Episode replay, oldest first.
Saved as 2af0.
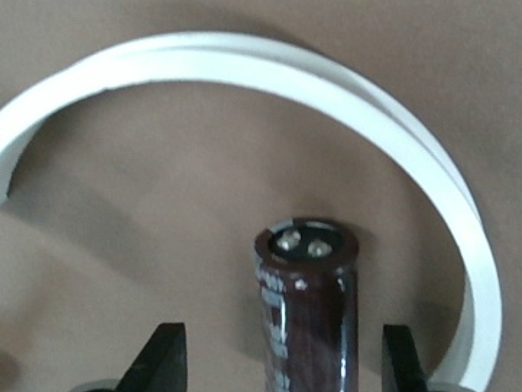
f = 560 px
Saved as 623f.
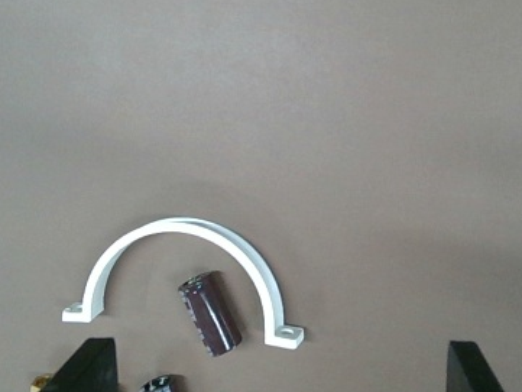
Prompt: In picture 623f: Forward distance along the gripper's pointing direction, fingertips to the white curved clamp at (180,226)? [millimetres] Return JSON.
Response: {"estimate_mm": 277}

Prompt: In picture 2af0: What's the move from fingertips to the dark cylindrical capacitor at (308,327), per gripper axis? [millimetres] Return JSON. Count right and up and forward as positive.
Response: {"right_mm": 8, "up_mm": 18, "forward_mm": -12}

